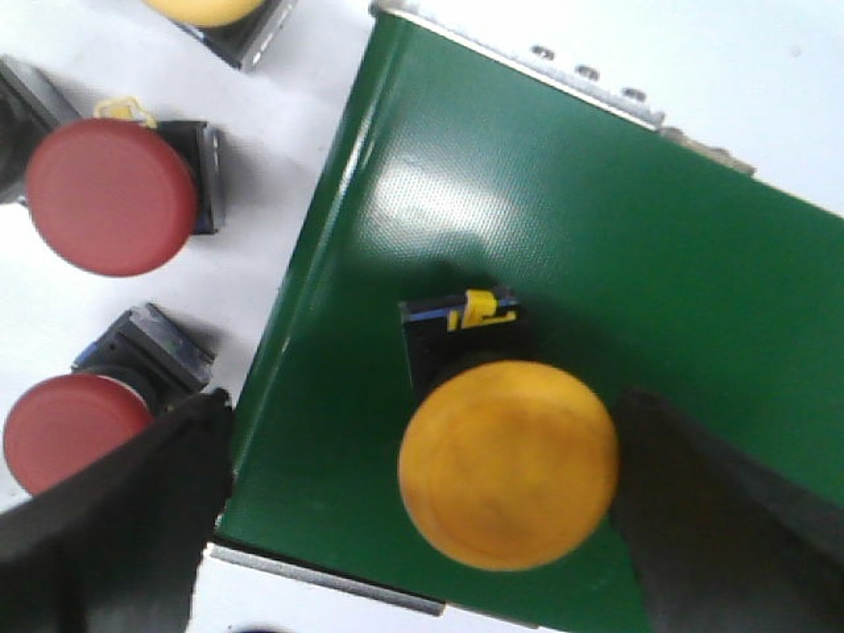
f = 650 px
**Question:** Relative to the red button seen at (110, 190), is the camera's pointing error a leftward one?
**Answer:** No.

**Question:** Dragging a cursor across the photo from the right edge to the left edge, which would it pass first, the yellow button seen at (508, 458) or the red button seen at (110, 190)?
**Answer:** The yellow button.

